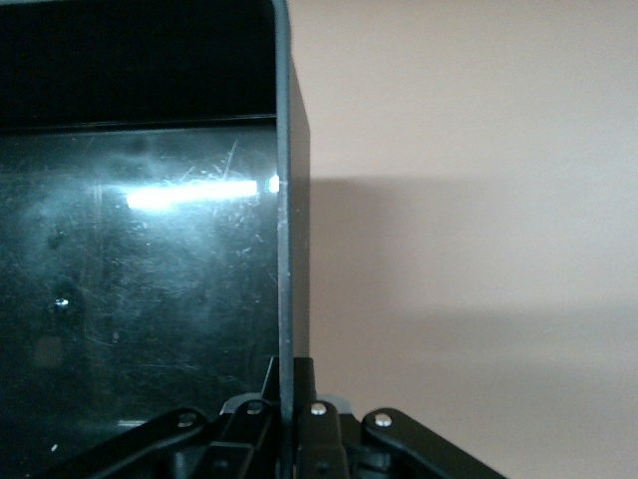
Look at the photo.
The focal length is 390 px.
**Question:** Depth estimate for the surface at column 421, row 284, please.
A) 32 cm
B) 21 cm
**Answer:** A

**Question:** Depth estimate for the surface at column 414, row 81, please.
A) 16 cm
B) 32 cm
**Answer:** B

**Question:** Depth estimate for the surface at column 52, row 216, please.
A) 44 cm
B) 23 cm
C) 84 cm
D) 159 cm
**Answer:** B

